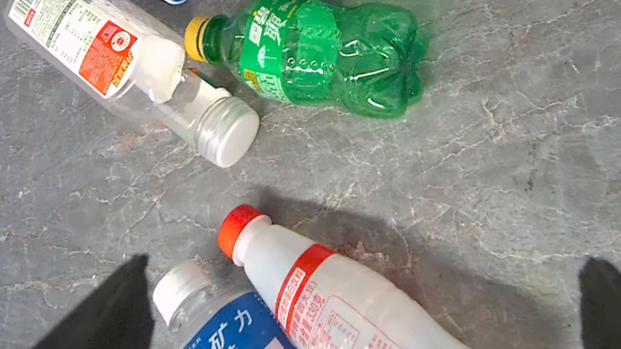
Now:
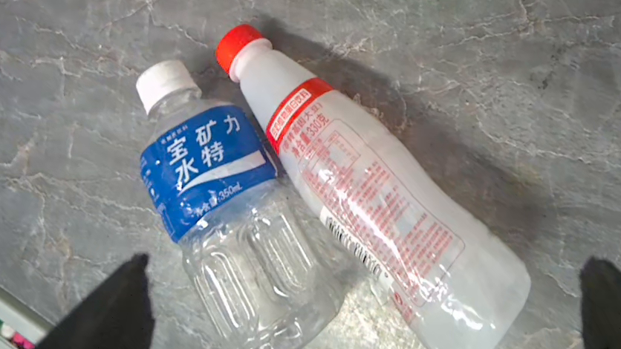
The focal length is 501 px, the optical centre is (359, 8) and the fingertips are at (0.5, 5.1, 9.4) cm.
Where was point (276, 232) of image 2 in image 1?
out of view
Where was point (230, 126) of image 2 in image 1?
[242, 322]
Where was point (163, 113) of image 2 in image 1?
[183, 320]
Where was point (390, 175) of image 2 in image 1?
[392, 347]
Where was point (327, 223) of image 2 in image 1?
out of view
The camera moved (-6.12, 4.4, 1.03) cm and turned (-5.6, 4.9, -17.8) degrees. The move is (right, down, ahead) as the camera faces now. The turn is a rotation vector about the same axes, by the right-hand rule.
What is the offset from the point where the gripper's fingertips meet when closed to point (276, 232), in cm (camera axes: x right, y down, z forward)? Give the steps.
In image 1: out of view, so can't triangulate
Depth: about 25.6 cm
Right of the camera: about -4.2 cm
Down from the camera: about 10.7 cm
Offset = (right, down, depth) - fingertips = (-4.2, 10.7, 25.6) - (0.5, 5.1, 9.4) = (-4.7, 5.6, 16.2) cm
Would closing now pinch that exact spot? no
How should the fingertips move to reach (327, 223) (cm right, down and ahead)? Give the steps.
In image 1: out of view, so can't triangulate
Depth: about 24.7 cm
Right of the camera: about -1.6 cm
Down from the camera: about 9.9 cm
Offset = (right, down, depth) - fingertips = (-1.6, 9.9, 24.7) - (0.5, 5.1, 9.4) = (-2.1, 4.8, 15.3) cm
Would closing now pinch that exact spot? no
